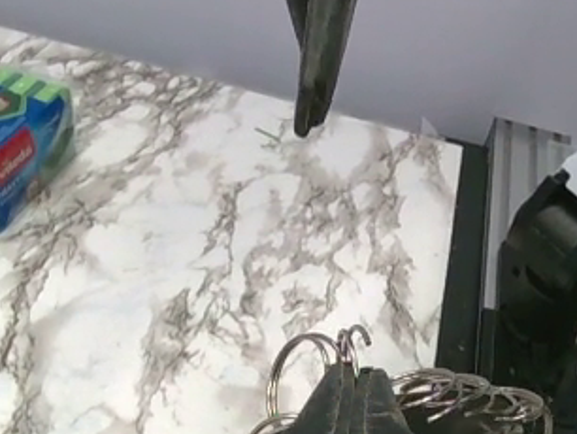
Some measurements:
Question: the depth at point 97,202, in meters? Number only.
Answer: 0.670

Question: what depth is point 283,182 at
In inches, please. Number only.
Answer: 28.5

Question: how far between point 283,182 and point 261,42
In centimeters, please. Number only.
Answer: 19.6

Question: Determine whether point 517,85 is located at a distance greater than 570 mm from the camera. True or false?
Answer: True

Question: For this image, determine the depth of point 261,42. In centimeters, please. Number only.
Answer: 83.8

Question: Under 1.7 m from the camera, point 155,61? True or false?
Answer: True

